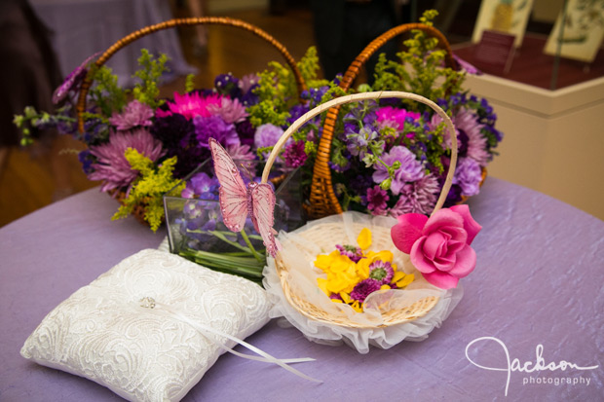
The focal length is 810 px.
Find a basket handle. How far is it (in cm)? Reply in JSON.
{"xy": [183, 22], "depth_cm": 103.5}
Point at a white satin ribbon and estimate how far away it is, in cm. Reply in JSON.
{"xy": [230, 337], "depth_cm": 81.8}
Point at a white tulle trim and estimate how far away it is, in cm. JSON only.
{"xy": [310, 292], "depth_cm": 85.9}
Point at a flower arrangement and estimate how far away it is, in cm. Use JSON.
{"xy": [169, 127], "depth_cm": 99.7}
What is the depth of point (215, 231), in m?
0.928
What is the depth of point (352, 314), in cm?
83.3
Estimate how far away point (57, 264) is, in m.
0.991
